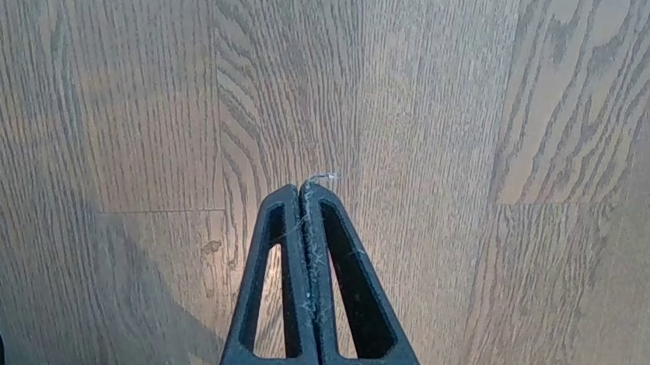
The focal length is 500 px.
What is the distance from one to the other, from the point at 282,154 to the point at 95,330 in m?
0.28

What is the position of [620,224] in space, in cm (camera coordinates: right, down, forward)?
(27.7, 4.1, 51.5)

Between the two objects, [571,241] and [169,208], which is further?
[571,241]

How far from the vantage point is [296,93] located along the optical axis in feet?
1.45

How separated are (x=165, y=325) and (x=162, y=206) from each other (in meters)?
0.14

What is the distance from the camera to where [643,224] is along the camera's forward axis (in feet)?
1.70

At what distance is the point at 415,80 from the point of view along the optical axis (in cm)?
44.7

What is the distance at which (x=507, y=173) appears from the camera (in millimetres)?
482

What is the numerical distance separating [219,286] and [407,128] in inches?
9.42

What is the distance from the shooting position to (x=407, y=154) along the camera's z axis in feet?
1.53

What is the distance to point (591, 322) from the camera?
549mm

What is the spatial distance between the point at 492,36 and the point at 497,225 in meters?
0.17

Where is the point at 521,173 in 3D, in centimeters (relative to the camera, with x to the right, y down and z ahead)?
(17.5, -0.7, 48.4)

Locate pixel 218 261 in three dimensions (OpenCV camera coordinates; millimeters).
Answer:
(-109, 79, 488)

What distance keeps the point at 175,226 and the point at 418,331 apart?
276 millimetres

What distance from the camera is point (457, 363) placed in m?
0.55

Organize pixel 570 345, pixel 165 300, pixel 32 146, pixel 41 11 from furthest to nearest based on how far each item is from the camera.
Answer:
pixel 570 345
pixel 165 300
pixel 32 146
pixel 41 11

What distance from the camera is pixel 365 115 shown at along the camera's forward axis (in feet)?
1.49

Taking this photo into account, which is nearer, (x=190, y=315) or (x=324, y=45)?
(x=324, y=45)

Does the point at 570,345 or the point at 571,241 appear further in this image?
the point at 570,345

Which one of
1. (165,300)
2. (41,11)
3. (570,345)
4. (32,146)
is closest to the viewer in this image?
(41,11)

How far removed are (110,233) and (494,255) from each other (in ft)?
1.24

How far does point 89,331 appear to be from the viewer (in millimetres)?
504
